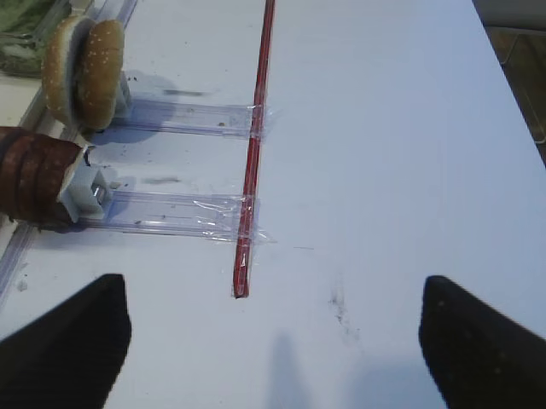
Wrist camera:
<question>Need to know: does aligning with the patties near <34, 175> require a leftward move of the jaws? Write 1 for yes and 0 for no.</question>
<answer>1</answer>
<question>How far to go forward till I'm level with the patties near <34, 175>?</question>
<answer>6.5 in</answer>
